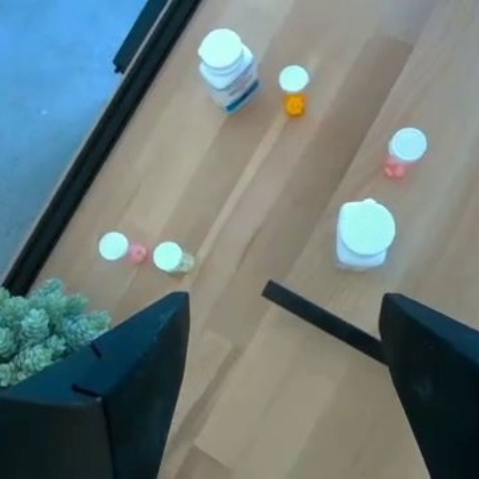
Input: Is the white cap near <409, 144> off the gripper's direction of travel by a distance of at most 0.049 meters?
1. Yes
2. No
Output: 2.
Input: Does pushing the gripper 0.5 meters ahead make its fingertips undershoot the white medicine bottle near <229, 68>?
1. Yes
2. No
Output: 2.
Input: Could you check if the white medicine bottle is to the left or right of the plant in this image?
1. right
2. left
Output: 1.
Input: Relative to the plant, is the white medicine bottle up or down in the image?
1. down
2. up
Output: 2.
